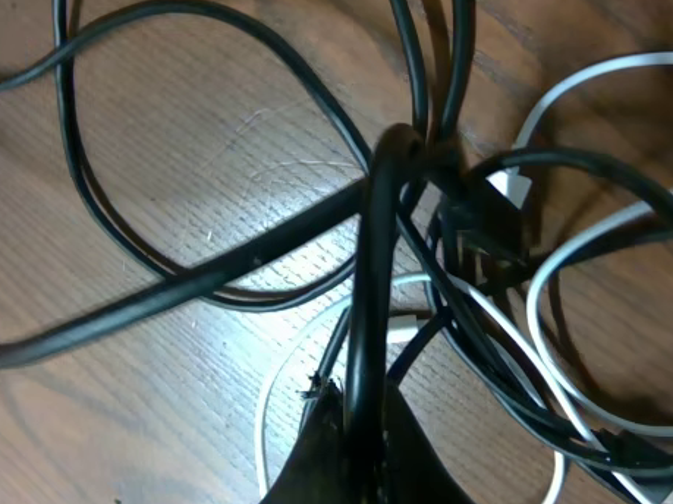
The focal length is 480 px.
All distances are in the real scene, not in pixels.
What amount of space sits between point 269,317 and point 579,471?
0.123 metres

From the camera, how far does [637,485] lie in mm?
148

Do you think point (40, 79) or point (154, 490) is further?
point (154, 490)

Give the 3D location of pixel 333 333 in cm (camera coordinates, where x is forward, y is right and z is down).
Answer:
(17.7, -0.1, 3.0)

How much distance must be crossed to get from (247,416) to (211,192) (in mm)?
96

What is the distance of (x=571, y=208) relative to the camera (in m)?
0.139

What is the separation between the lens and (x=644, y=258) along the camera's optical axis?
136 mm

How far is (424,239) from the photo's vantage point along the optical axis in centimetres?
15.3

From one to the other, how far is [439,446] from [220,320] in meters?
0.098

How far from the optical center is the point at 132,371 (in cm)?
21.9

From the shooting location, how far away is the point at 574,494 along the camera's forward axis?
163 millimetres

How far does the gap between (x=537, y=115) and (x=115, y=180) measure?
0.158m

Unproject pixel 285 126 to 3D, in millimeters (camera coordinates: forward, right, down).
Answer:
(162, -17, -43)

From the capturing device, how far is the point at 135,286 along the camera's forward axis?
0.204 metres

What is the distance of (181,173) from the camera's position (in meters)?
0.181

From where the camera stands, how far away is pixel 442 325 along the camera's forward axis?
155mm

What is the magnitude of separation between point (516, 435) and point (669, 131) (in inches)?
4.26

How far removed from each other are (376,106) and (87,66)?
0.376ft

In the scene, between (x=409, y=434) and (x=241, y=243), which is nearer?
(x=409, y=434)

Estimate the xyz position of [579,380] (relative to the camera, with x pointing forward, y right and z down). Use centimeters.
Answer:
(15.2, 7.9, 4.2)

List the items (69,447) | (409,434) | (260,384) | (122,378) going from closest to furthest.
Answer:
(409,434) < (260,384) < (122,378) < (69,447)

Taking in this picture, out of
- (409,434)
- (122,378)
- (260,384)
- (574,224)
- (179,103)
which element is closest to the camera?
(409,434)

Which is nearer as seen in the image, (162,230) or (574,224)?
(574,224)
